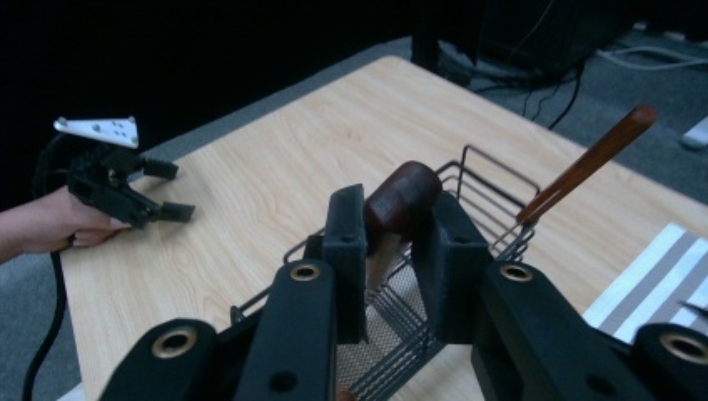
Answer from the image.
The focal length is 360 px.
Judging by eye, the reddish handle at (588, 164) is 19 cm from the camera.
The spot at (593, 248) lies at roughly 37 cm from the camera.
The estimated depth of the spot at (40, 274) from the camera is 122 cm.
Straight-line distance, the reddish handle at (588, 164) to the spot at (688, 231): 28 cm.
The spot at (690, 186) has a depth from the camera of 113 cm.
